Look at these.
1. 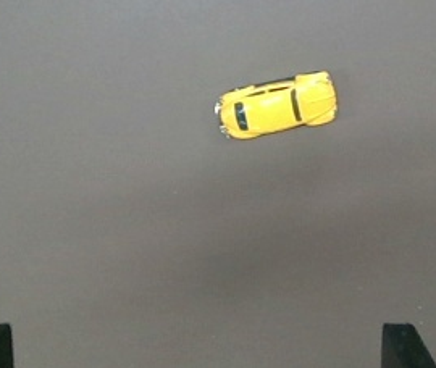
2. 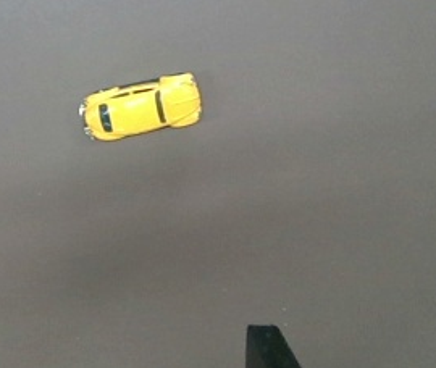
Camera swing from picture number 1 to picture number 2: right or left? right
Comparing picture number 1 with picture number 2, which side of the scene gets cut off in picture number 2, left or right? left
